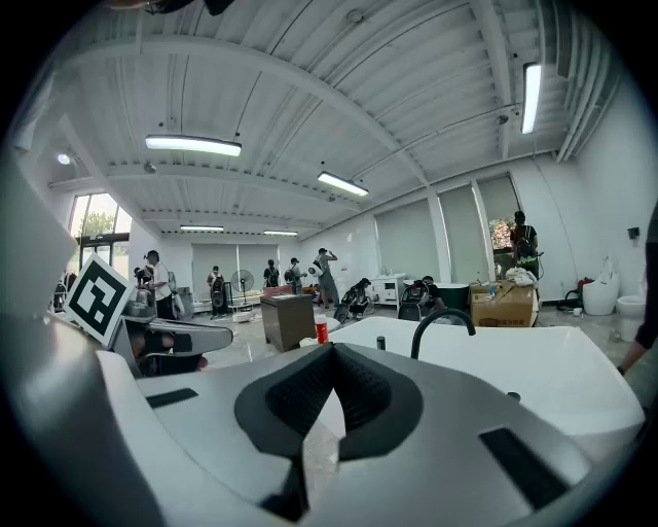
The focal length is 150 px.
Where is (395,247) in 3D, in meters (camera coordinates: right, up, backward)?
(2.680, 0.534, -6.004)

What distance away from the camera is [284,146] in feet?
10.012

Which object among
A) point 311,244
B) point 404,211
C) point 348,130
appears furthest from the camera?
point 311,244

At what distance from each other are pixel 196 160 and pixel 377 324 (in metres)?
5.253

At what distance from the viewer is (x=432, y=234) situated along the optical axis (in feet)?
16.048

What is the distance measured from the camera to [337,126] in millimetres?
2696

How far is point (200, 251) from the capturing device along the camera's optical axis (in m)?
6.808

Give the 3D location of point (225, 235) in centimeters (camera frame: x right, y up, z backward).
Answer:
(-548.7, 136.5, -742.3)

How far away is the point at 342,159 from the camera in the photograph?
3.794 m

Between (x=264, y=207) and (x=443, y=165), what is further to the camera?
(x=264, y=207)

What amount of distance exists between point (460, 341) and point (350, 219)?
7.211 metres

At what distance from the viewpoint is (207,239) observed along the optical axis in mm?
6957

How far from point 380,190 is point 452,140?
121.64 inches

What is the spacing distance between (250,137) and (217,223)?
5310 millimetres

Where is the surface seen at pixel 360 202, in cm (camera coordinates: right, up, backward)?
(138.3, 255.8, -653.2)

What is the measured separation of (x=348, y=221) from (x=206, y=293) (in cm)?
831.2

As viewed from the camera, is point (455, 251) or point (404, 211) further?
point (404, 211)

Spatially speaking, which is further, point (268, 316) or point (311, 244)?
point (311, 244)

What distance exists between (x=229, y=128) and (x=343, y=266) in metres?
6.995

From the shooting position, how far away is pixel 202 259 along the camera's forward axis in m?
6.825

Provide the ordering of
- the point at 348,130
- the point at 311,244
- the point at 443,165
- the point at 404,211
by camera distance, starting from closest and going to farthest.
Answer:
the point at 348,130 < the point at 443,165 < the point at 404,211 < the point at 311,244

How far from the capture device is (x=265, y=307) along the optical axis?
3045mm

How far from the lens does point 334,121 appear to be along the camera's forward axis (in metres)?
2.584
